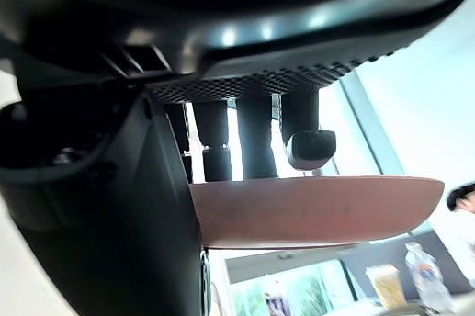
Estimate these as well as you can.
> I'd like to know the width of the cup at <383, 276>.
Roughly 7.4 centimeters.
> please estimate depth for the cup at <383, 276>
Roughly 78.3 centimeters.
